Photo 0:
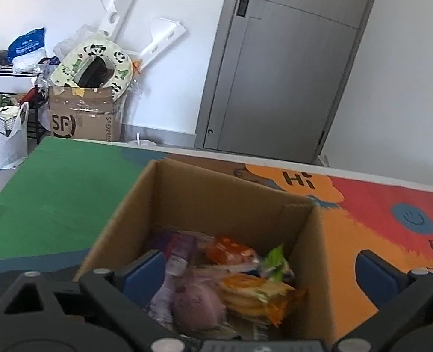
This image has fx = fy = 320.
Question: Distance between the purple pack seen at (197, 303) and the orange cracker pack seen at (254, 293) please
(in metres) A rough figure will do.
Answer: About 0.04 m

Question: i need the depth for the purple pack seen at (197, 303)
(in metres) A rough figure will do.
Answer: About 0.21 m

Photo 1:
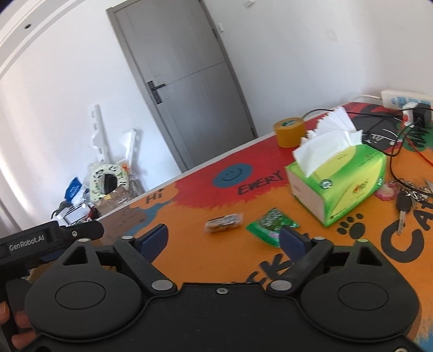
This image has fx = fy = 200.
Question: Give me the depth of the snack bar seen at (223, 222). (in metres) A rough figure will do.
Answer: About 0.31 m

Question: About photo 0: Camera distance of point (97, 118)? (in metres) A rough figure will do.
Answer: About 1.58 m

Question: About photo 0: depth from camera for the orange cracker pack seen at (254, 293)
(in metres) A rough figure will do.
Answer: About 0.22 m

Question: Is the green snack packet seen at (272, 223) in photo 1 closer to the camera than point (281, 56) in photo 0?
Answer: Yes

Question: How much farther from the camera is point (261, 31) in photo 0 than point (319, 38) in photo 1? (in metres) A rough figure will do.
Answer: 1.10 m

